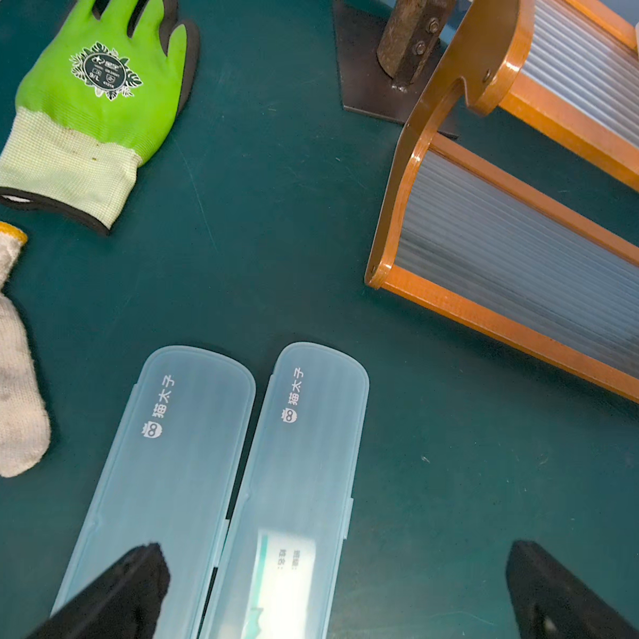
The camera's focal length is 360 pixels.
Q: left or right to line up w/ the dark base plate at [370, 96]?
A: right
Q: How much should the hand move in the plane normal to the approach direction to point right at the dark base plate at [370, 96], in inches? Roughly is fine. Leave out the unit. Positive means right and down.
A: (1, -5)
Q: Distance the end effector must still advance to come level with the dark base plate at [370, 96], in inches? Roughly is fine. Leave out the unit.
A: 15
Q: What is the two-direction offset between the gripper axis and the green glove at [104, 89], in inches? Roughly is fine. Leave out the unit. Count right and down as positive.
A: (-7, -5)
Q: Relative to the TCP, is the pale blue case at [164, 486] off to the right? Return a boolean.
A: false
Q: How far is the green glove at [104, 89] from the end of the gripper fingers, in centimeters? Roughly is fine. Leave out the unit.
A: 33
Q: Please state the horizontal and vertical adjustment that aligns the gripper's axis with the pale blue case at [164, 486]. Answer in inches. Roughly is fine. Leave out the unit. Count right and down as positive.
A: (-4, 3)
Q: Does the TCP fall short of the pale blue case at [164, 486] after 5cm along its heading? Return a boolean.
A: true
